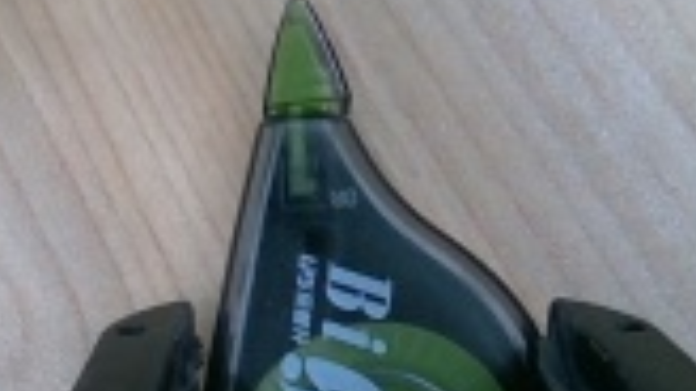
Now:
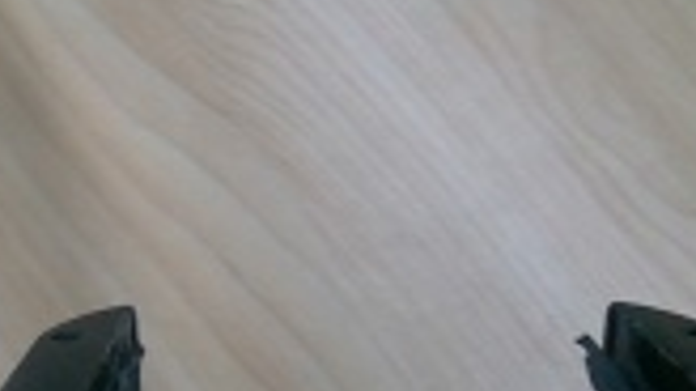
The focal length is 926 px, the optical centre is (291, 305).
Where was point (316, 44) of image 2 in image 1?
out of view
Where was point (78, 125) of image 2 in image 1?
out of view
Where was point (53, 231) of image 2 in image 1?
out of view
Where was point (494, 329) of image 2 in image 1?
out of view
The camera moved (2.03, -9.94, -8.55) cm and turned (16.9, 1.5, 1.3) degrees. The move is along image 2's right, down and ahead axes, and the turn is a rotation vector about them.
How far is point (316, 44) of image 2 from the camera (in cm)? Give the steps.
In image 1: out of view, so can't triangulate
Depth ≈ 27.2 cm
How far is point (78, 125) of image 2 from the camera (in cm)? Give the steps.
In image 1: out of view, so can't triangulate
Depth ≈ 26.1 cm
